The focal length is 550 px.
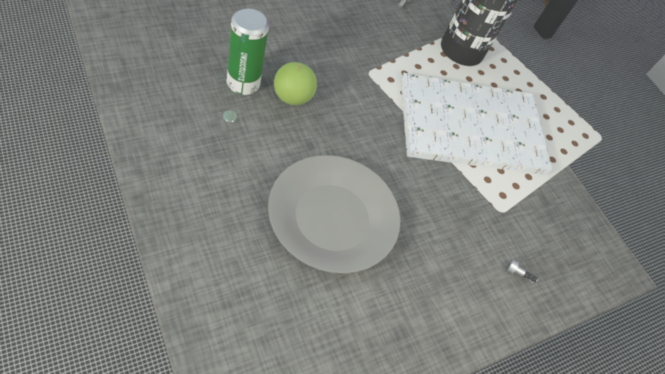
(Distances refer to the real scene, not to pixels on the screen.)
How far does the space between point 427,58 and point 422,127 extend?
7.17 inches

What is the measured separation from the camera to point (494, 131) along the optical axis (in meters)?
0.938

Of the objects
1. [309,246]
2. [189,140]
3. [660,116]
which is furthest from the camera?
[660,116]

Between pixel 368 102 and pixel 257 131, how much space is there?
20.3cm

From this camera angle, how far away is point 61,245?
52.20 inches

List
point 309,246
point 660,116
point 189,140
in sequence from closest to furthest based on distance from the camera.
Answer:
point 309,246
point 189,140
point 660,116

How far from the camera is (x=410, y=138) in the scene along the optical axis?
2.917 ft

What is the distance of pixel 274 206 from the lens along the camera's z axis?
2.511 ft

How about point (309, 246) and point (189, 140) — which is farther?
point (189, 140)

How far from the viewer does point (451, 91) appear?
0.968 m

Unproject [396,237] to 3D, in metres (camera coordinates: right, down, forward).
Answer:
(0.090, 0.070, 0.777)

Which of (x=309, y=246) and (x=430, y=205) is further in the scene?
(x=430, y=205)

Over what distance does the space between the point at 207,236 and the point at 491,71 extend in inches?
24.56

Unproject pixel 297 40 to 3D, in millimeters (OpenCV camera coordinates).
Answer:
(-62, -258, 977)

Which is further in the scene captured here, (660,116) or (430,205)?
(660,116)

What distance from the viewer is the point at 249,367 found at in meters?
0.661

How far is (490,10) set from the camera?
0.928 meters

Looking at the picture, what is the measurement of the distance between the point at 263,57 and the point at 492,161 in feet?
1.314

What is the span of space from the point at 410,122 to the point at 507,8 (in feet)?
0.840

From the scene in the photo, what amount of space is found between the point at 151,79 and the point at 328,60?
0.298 m

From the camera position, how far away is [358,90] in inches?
37.17

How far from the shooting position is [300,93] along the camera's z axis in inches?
33.58

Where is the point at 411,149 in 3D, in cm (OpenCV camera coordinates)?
(12.5, -5.9, 87.7)
